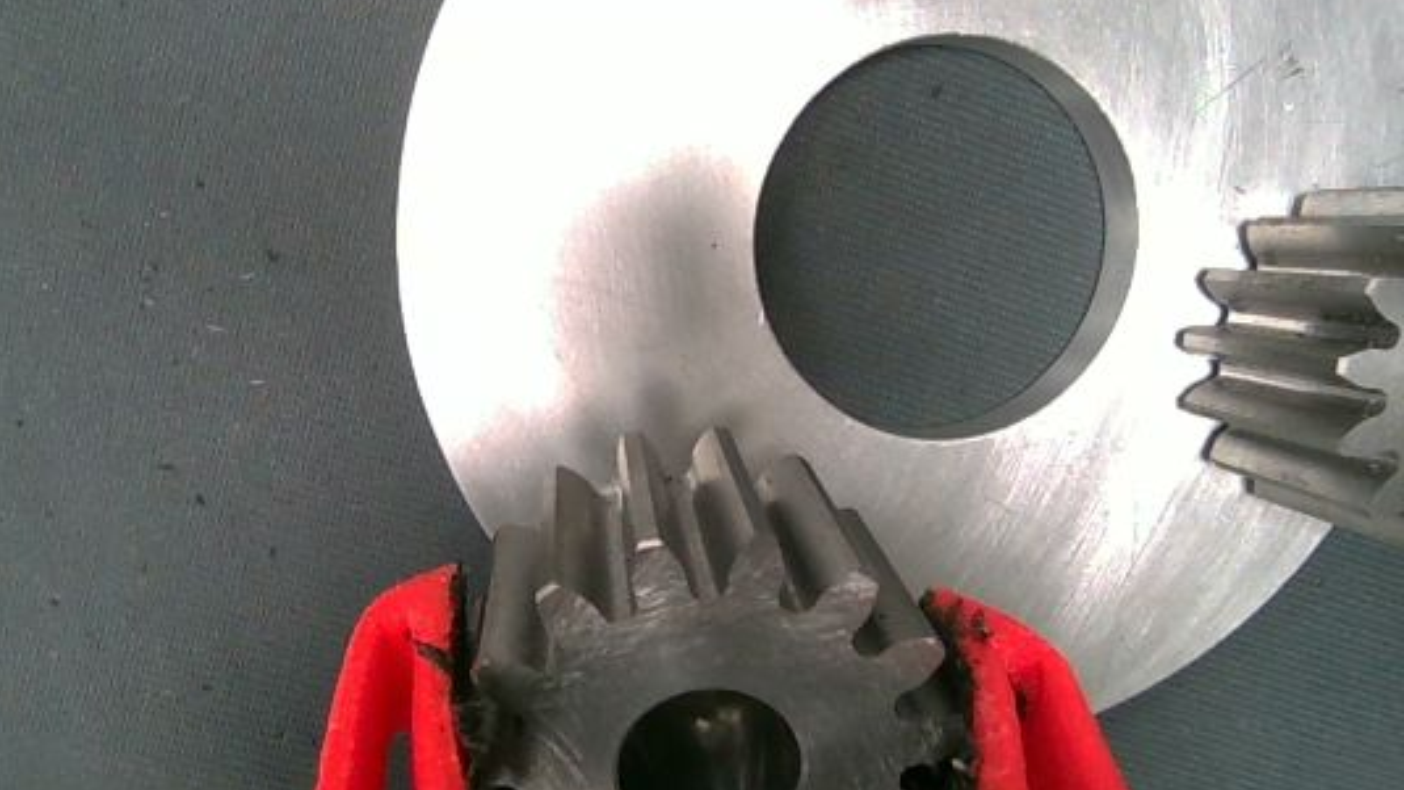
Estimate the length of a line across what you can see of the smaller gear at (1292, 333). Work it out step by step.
Real size ≈ 3.6 cm
Edges: (1292, 219), (1292, 507)
Size in pixels = 507 - 219 = 288 px
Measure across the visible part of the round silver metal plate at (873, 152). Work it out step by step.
Real size ≈ 10.6 cm
Edges: (430, 53), (1234, 233)
Size in pixels = √((1234 - 430)² + (233 - 53)²) = 824 px
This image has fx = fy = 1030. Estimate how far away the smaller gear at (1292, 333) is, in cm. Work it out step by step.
Depth = focal length × real size / size in pixels = 1030 × 3.6 / 288 = 12.9 cm
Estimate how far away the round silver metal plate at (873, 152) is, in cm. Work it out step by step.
Depth = focal length × real size / size in pixels = 1030 × 10.6 / 824 = 13.2 cm
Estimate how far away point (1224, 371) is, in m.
0.13
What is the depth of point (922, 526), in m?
0.14
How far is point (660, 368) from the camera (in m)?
0.13
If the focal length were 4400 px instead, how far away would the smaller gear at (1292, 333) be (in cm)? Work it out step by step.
Depth = focal length × real size / size in pixels = 4400 × 3.6 / 288 = 55.0 cm
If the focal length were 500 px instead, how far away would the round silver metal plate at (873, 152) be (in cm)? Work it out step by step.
Depth = focal length × real size / size in pixels = 500 × 10.6 / 824 = 6.4 cm
